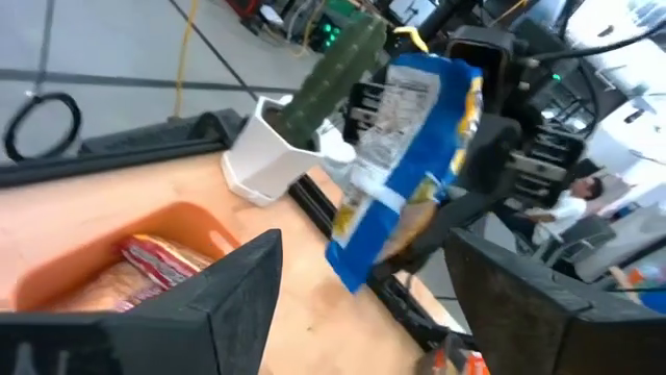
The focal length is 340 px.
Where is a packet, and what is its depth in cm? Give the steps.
Position in the image: (410, 151)
Opposite edges: (357, 156), (444, 191)
Apparent size = √((444 − 357)² + (191 − 156)²) = 94 px
Real size ≈ 4.1 cm
Depth = focal length × real size ÷ apparent size = 340 × 4.1 ÷ 94 = 14.8 cm
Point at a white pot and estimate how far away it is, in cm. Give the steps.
Position in the image: (264, 163)
Opposite edges: (243, 129), (291, 183)
Apparent size = √((291 − 243)² + (183 − 129)²) = 72 px
Real size ≈ 11.8 cm
Depth = focal length × real size ÷ apparent size = 340 × 11.8 ÷ 72 = 55.7 cm
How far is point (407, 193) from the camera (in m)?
0.141
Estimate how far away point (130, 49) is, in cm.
212.3
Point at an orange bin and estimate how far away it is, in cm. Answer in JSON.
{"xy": [181, 223], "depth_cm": 39.6}
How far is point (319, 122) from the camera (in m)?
0.551
